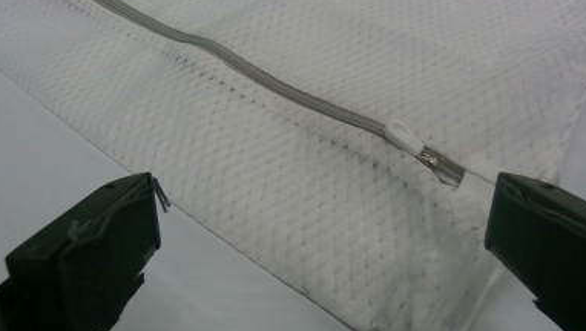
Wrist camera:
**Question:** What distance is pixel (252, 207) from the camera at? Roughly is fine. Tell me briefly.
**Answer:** About 16 centimeters.

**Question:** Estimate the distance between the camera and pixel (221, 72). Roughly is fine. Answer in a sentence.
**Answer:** I'd estimate 21 centimeters.

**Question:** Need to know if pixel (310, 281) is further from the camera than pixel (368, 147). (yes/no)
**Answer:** No.

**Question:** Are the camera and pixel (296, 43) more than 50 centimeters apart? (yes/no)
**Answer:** No.

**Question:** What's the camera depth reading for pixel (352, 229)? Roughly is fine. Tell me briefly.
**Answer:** 15 centimeters from the camera.

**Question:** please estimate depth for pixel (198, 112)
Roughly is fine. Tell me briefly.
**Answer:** Estimated at 19 centimeters.

